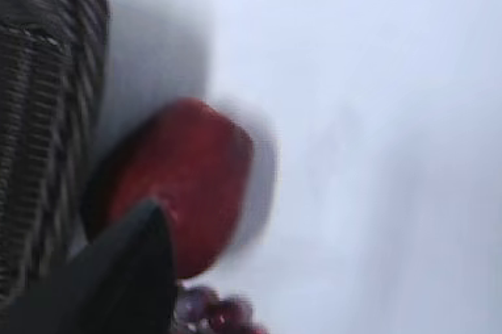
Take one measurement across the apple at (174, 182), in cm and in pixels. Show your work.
Real size ~ 6.5 cm
Edge pixels: (111, 154), (241, 213)
Size in pixels = sqrt((241 - 111)**2 + (213 - 154)**2) = 143 px
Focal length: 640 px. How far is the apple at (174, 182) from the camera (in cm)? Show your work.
Depth = focal length * real size / size in pixels = 640 * 6.5 / 143 = 29.1 cm
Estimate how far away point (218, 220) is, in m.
0.294
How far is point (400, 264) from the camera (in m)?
0.350
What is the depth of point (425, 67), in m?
0.346
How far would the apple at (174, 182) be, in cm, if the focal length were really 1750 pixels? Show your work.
Depth = focal length * real size / size in pixels = 1750 * 6.5 / 143 = 79.5 cm
